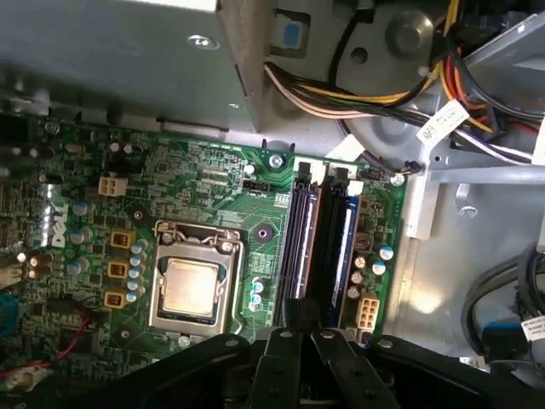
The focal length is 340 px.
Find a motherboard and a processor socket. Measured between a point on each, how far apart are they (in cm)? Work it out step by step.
Motherboard: pixel (148, 243), depth ≈ 19.9 cm
Processor socket: pixel (199, 259), depth ≈ 19.7 cm
Offset across the image ≈ 3.2 cm
Depth offset = 19.9 - 19.7 = 0.2 cm
Straight-line distance = sqrt(offset across the image^2 + depth offset^2) = sqrt(3.2^2 + 0.2^2) = 3.2 cm
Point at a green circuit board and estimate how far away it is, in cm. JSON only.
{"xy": [184, 178], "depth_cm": 19.8}
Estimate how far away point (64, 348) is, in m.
0.206
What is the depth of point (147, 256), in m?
0.199
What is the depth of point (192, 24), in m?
0.060
